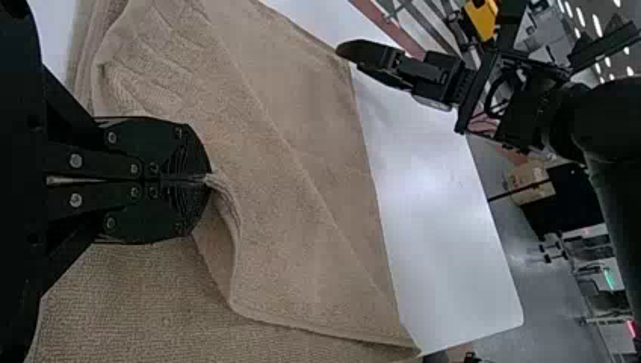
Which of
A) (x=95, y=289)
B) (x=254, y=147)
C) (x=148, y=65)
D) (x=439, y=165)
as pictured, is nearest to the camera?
(x=95, y=289)

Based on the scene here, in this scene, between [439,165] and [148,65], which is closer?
[148,65]

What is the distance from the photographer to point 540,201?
3994mm

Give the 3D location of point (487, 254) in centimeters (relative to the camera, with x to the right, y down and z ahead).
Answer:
(32.9, 14.8, 64.2)

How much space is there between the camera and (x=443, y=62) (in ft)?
1.215

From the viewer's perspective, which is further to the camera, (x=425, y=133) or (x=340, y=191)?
(x=425, y=133)

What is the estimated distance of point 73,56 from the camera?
231 millimetres

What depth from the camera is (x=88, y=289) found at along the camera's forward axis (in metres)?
0.179

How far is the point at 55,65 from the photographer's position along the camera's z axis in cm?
22.1

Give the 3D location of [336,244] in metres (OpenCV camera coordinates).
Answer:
(0.015, 0.063, 0.324)

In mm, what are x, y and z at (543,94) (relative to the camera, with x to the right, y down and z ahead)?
(228, -88, 332)

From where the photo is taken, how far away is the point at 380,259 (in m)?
0.381

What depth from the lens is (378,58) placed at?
0.364 meters

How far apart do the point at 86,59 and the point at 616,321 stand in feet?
18.389

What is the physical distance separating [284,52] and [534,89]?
0.921 ft

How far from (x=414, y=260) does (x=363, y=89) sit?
0.905 feet

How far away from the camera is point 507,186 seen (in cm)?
415.5

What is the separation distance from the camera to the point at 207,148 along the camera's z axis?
0.265 m

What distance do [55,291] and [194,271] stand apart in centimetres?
7.5

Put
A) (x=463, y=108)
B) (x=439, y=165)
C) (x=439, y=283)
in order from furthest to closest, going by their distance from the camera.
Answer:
(x=439, y=165) > (x=439, y=283) > (x=463, y=108)

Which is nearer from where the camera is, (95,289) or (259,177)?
(95,289)

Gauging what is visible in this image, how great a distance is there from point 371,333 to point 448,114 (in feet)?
2.085

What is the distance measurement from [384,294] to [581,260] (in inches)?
201.12
